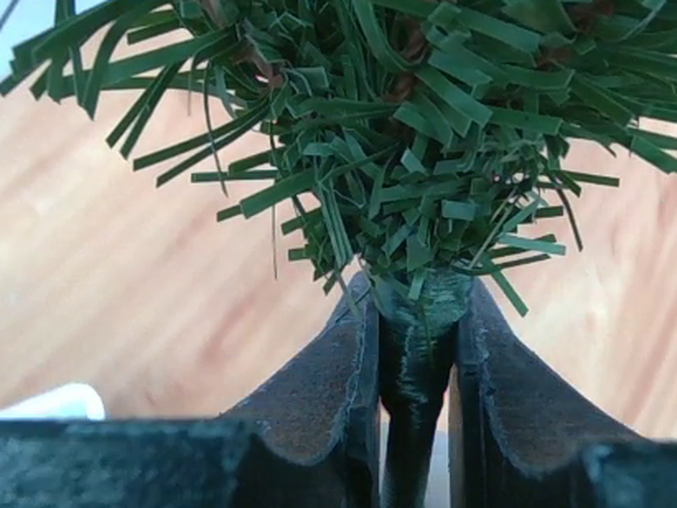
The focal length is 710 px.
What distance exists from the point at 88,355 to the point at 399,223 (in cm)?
41.2

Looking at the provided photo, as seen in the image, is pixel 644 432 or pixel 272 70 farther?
pixel 644 432

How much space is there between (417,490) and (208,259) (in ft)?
1.31

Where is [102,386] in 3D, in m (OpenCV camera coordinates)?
(-0.141, 0.080, 0.460)

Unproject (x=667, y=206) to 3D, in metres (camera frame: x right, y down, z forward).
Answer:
(0.239, -0.034, 0.490)

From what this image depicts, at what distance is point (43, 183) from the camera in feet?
1.86

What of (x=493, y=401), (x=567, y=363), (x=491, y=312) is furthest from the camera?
(x=567, y=363)

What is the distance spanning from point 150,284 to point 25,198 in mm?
137

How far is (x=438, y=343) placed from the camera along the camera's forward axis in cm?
11.6

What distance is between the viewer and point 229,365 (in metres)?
0.46

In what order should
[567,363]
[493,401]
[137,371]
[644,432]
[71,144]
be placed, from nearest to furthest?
[493,401], [644,432], [567,363], [137,371], [71,144]

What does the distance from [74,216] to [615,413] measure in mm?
397

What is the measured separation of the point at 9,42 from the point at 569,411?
2.202 feet

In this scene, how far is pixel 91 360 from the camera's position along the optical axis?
1.546ft

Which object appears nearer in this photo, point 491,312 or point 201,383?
point 491,312

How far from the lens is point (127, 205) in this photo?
54.7 cm

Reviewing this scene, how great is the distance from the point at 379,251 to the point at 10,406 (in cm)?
41.1

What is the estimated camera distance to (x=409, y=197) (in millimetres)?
97

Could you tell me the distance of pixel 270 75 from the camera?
9.3 cm

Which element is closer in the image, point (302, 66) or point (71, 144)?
point (302, 66)

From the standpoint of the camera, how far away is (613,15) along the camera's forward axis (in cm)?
7.5

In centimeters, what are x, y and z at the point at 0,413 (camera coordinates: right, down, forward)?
(-19.2, 9.1, 44.3)

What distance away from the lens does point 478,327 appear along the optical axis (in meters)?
0.11
